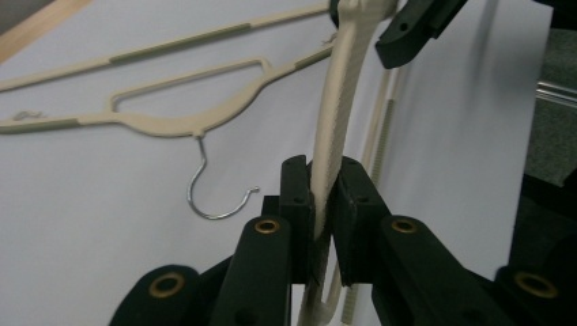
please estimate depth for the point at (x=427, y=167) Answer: Approximately 21.8 cm.
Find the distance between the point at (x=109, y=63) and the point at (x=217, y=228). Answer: Approximately 22.0 cm.
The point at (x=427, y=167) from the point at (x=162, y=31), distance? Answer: Approximately 30.6 cm.
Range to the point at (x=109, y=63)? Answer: Approximately 29.9 cm.
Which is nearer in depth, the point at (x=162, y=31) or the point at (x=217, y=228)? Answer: The point at (x=217, y=228).
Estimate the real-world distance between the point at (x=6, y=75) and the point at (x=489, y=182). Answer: Approximately 46.2 cm.
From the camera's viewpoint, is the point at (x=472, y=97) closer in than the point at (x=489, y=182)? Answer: No.
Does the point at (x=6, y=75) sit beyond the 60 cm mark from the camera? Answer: No.
